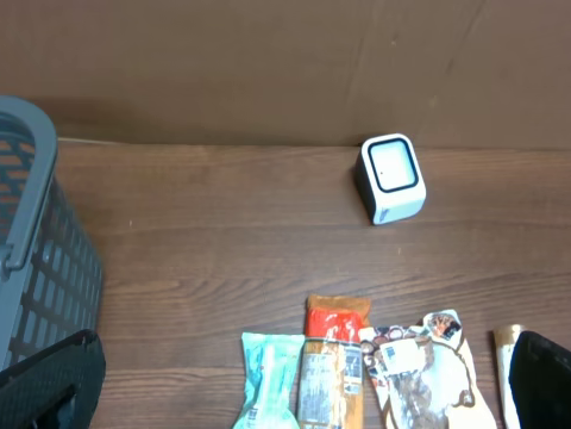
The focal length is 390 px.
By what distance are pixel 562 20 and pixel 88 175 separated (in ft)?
2.465

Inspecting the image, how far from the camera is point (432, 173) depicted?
2.305 feet

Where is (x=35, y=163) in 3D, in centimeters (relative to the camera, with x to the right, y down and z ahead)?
(-21.6, -4.4, 34.1)

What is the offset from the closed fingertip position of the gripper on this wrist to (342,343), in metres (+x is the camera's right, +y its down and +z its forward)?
(0.073, 0.140, 0.420)

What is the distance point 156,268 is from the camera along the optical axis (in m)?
0.588

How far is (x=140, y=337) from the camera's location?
54.0 centimetres

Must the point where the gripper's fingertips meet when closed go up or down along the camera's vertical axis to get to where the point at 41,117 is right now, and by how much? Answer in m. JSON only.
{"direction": "up", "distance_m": 0.120}

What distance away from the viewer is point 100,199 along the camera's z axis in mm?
639

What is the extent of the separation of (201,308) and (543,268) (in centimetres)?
55.7

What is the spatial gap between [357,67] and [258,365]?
1.461 ft

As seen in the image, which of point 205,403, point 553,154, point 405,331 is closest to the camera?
point 205,403

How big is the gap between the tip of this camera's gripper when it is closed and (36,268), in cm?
33.9

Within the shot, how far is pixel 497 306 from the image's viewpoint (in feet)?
1.924

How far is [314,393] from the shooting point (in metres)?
0.483

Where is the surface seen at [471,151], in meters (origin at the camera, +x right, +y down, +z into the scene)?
(0.363, -0.121, 0.734)

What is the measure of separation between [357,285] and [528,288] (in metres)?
0.284

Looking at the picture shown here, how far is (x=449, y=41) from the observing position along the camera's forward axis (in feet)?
1.749

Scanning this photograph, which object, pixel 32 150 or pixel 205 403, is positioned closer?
pixel 32 150

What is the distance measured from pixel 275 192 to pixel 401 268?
0.243m

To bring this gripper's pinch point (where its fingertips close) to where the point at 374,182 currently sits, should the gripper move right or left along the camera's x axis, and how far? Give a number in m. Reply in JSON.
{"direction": "right", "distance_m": 0.135}

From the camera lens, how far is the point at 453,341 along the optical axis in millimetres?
530

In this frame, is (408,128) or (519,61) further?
(408,128)

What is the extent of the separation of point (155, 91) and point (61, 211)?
0.926 feet

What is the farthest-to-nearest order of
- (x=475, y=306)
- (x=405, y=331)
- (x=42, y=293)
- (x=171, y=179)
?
(x=171, y=179) > (x=475, y=306) > (x=405, y=331) > (x=42, y=293)

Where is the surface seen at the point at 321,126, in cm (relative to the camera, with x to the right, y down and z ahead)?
(6.5, -15.5, 68.6)

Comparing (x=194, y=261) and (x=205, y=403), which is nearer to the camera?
(x=205, y=403)

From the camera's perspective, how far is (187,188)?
2.158ft
